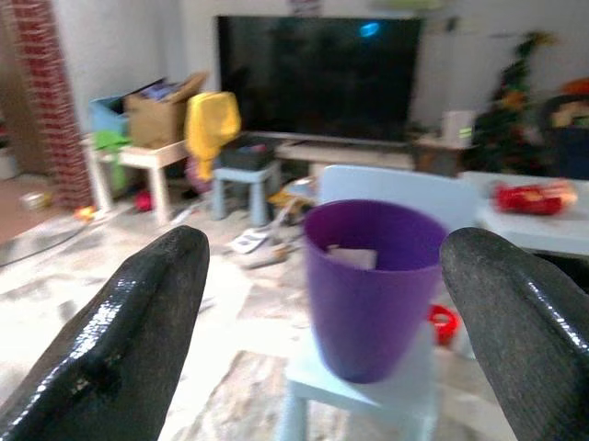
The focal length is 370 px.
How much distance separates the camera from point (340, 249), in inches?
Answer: Roughly 32.4 inches.
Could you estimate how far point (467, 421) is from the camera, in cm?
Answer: I'd estimate 97.3 centimeters.
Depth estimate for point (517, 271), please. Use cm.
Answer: Roughly 7.2 centimeters.
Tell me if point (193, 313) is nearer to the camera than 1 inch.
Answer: no
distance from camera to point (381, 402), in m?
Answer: Approximately 0.702 meters.
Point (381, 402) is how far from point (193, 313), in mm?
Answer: About 721 millimeters, straight-line.
